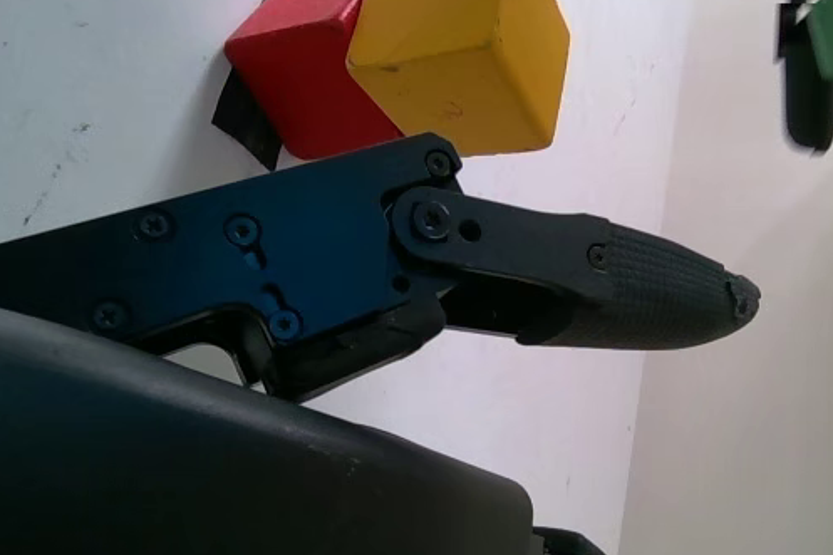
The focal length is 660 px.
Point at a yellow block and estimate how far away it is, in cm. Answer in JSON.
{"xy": [460, 42], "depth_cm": 17.2}
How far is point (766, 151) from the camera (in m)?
0.808
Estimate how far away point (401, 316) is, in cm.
9.0
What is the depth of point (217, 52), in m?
0.212
